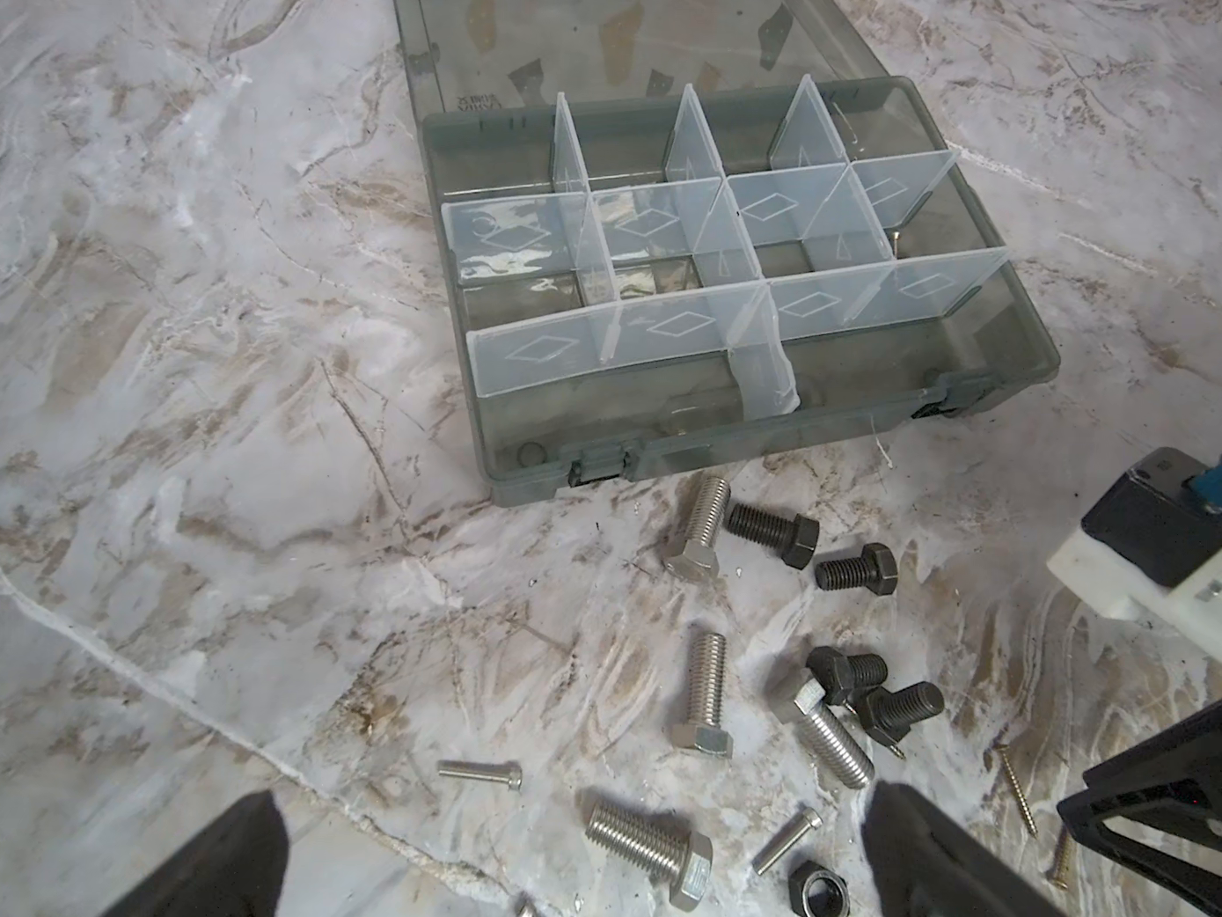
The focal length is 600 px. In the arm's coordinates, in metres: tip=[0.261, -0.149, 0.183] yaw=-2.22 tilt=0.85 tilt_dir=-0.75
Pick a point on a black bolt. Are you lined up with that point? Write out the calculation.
Black bolt: pixel (751, 523)
Going straight down, the gripper lands at: (528, 780)
Gap right in the image ≈ 0.107 m
Gap up in the image ≈ 0.107 m
Image right, in the arm's axes = (cos(yaw), sin(yaw)) = (cos(-2.22), sin(-2.22)) = (-0.605, -0.797)
Image up, in the arm's axes = (-sin(yaw), cos(yaw)) = (0.797, -0.605)
Move = gap right × image right + gap up × image up = 0.107 × (-0.605, -0.797) + 0.107 × (0.797, -0.605) = (0.021, -0.150) m
Target = tip + move = (0.261, -0.149) + (0.021, -0.150) = (0.282, -0.299) m
Distance to move = √(0.021² + (-0.150)²) = 0.151 m
Lined up (within 0.02 m)? 0.151 ≥ 0.02, so no
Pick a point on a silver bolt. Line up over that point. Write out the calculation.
Silver bolt: pixel (804, 824)
Going straight down, the gripper lands at: (528, 780)
Gap right in the image ≈ 0.120 m
Gap up in the image ≈ -0.018 m
Image right, in the arm's axes = (cos(yaw), sin(yaw)) = (cos(-2.22), sin(-2.22)) = (-0.605, -0.797)
Image up, in the arm's axes = (-sin(yaw), cos(yaw)) = (0.797, -0.605)
Move = gap right × image right + gap up × image up = 0.120 × (-0.605, -0.797) + (-0.018) × (0.797, -0.605) = (-0.087, -0.085) m
Target = tip + move = (0.261, -0.149) + (-0.087, -0.085) = (0.174, -0.234) m
Distance to move = √((-0.087)² + (-0.085)²) = 0.122 m
Lined up to begin with (within 0.02 m)? 0.122 ≥ 0.02, so no
